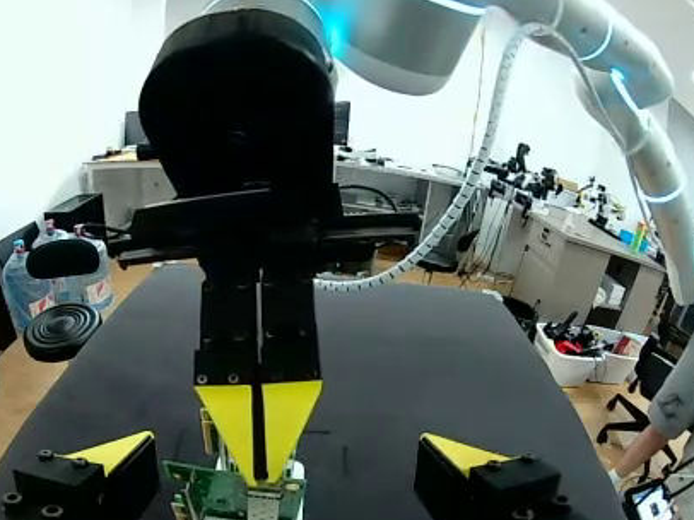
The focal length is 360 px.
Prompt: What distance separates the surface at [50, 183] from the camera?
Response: 1.8 metres

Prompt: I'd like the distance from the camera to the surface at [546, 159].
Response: 2.9 metres

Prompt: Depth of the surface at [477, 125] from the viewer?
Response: 2.8 metres

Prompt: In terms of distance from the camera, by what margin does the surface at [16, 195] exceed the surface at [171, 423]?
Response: 1.2 metres

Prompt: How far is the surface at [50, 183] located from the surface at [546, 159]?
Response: 4.0 metres

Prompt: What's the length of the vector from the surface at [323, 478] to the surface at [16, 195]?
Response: 2.4 metres

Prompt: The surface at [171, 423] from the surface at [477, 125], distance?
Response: 3.2 metres

